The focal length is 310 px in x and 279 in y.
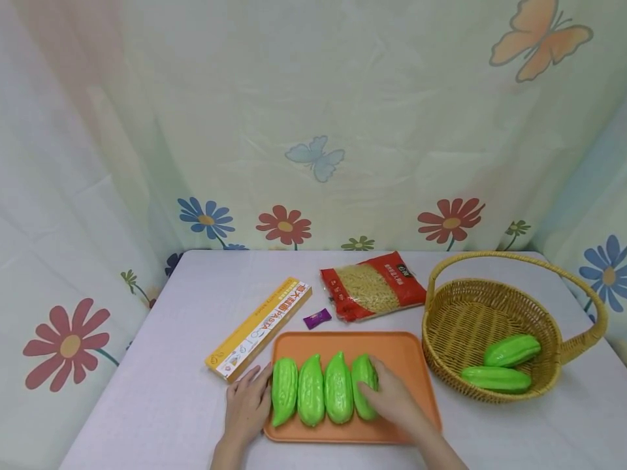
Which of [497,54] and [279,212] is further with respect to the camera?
[279,212]

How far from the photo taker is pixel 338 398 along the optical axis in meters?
0.53

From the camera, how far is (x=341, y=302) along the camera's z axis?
70.3cm

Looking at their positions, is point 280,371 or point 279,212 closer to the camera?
point 280,371

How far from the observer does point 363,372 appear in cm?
56.0

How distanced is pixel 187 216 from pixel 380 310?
1.855 feet

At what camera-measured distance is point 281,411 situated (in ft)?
1.73

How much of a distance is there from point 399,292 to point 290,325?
0.26 m

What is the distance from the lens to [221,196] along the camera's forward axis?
2.505 ft

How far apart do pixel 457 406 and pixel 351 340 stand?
226 mm

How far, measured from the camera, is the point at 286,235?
0.86 meters

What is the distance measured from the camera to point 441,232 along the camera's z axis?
31.59 inches

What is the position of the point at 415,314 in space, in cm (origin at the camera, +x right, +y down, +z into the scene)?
(22.4, 19.4, 68.2)

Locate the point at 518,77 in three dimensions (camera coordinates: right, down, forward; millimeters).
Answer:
(361, -308, 546)

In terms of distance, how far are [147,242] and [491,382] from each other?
0.84 meters

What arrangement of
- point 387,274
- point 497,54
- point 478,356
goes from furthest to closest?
1. point 387,274
2. point 478,356
3. point 497,54

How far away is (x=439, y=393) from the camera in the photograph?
1.840 feet

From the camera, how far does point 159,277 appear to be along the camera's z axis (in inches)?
34.92

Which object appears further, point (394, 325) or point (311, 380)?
point (394, 325)

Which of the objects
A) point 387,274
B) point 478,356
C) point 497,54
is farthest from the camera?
point 387,274

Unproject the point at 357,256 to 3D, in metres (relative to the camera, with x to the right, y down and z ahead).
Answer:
(0.126, 0.067, 0.880)

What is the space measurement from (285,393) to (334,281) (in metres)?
0.30

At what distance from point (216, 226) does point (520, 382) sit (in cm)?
76.2
